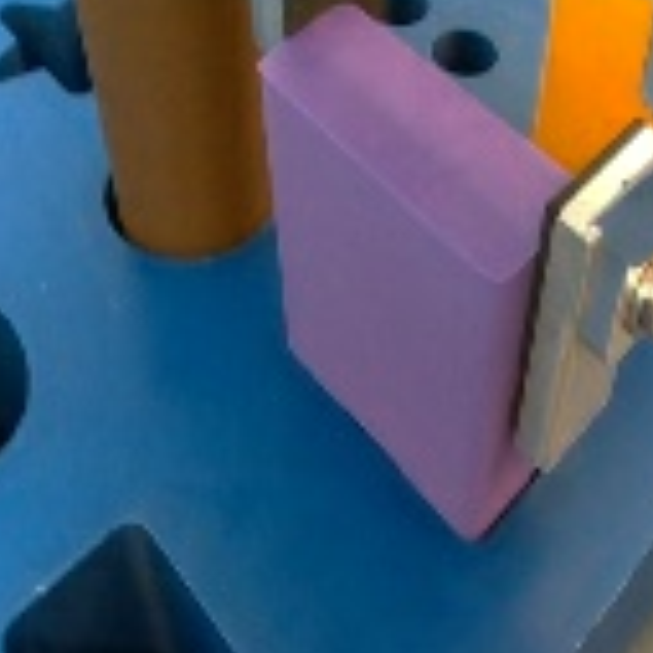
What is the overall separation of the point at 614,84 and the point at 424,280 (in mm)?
80

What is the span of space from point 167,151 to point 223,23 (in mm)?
23

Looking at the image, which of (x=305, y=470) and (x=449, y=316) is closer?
(x=449, y=316)

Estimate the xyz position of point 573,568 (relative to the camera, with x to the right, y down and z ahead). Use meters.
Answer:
(0.046, 0.034, 0.145)

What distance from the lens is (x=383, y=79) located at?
13.4 centimetres

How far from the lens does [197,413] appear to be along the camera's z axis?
16.0 cm

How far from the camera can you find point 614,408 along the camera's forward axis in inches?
6.50

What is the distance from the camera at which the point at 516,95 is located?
22.3cm

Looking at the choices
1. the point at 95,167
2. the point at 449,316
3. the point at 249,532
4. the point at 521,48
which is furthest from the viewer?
the point at 521,48

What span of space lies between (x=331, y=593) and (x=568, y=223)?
0.217 feet

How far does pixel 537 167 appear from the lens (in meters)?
0.122

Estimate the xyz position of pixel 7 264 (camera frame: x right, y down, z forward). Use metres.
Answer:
(-0.069, -0.010, 0.182)

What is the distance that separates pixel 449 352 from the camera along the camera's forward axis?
124mm

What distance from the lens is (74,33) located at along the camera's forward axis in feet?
0.800

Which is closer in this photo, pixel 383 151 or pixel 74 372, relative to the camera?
pixel 383 151

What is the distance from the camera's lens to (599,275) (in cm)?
10.7

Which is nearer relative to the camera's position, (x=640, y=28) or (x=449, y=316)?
(x=449, y=316)

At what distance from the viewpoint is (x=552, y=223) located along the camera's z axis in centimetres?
11.0

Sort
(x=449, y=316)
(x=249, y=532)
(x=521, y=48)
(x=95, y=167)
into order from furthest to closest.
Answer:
(x=521, y=48) > (x=95, y=167) > (x=249, y=532) > (x=449, y=316)

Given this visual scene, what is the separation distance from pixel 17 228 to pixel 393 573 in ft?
0.343

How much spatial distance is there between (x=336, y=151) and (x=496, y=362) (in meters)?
0.035

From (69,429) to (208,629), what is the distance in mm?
41

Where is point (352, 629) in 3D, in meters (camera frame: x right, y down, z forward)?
(0.005, 0.040, 0.138)
